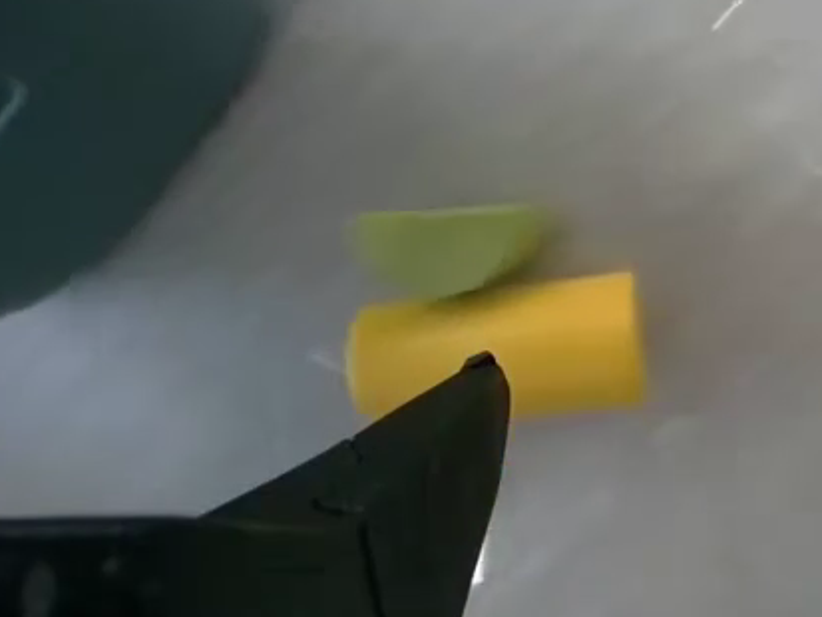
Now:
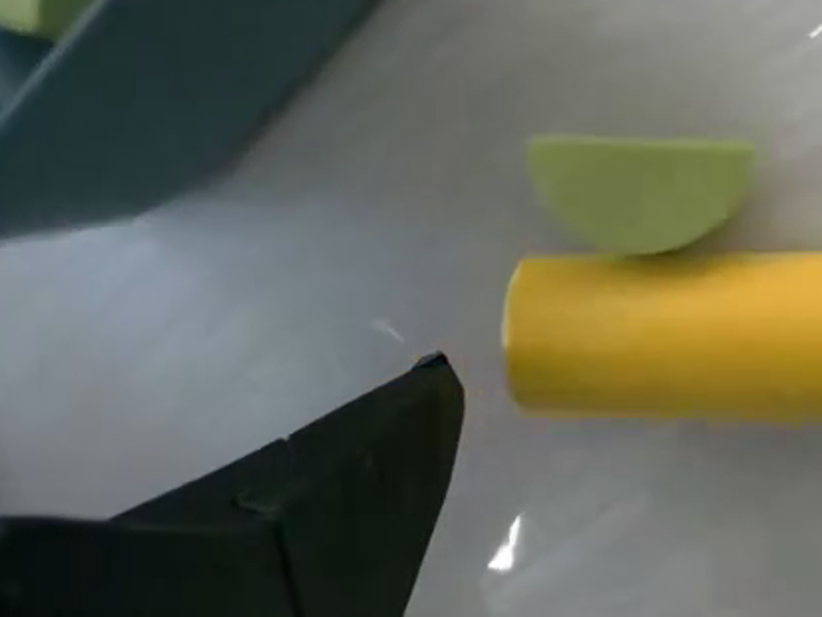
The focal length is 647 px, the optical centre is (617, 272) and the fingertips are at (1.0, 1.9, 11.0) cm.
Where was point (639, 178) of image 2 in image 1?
[441, 239]
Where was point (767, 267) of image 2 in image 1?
[543, 296]
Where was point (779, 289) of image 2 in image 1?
[550, 313]
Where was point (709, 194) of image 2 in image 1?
[492, 246]
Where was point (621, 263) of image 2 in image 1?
[434, 306]
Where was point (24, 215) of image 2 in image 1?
out of view
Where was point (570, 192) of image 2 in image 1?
[390, 256]
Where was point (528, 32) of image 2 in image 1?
[364, 117]
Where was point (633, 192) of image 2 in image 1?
[438, 251]
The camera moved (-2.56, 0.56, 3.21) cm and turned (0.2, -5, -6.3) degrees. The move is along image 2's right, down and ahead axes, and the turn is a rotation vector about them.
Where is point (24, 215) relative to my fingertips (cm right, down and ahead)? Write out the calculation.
In image 1: out of view, so can't triangulate
Depth by eye ≈ 10.0 cm
Right of the camera = (x - centre x) · depth / focal length = (24 - 617) · 10.0 / 647 = -9.2 cm
Down from the camera = (y - centre y) · depth / focal length = (215 - 272) · 10.0 / 647 = -0.9 cm
Offset = (right, down, depth) - fingertips = (-9.2, -0.9, 10.0) - (1.0, 1.9, 11.0) = (-10.2, -2.8, -1.0) cm
Between the fingers? no
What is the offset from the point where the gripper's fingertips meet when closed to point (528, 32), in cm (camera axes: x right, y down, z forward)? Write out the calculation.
In image 1: (364, 117)
Lens distortion: small
With the camera's turn undone = (364, 117) rotated by (-0.2, 5, 6.3) degrees = (445, 101)
Disparity in x = 445 - 528 = -83 px
Pixels from centre = 445 - 617 = -172 px
Depth = (focal length · move right - pixels from centre · move ahead) / disparity = (647 · (-2.56) - (-172) · 3.21) / (-83) = (-1656.32 - (-552.12)) / (-83) = -1104.2 / (-83) = 13.3 cm
Right of the camera = (x - centre x) · depth / focal length = (528 - 617) · 13.3 / 647 = -1.8 cm
Down from the camera = (y - centre y) · depth / focal length = (32 - 272) · 13.3 / 647 = -4.9 cm
Offset = (right, down, depth) - fingertips = (-1.8, -4.9, 13.3) - (1.0, 1.9, 11.0) = (-2.8, -6.8, 2.3) cm
Between the fingers? no
